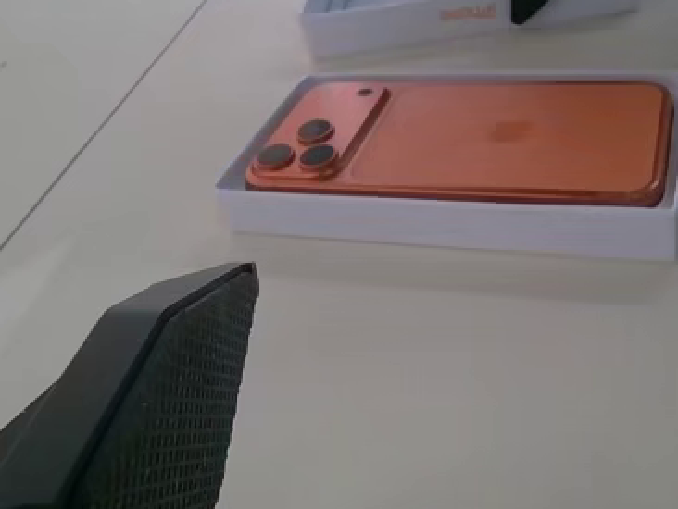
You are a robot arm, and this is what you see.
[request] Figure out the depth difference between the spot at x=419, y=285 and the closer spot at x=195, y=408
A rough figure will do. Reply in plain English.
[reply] 175 mm.
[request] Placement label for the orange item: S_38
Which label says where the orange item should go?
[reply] The orange item should go to S_38.
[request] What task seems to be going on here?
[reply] It looks like a phone is being packed into or unpacked from its box.
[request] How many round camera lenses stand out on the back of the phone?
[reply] There are three large round lenses on the back of the phone.
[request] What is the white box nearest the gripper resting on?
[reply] A pale, flat surface.
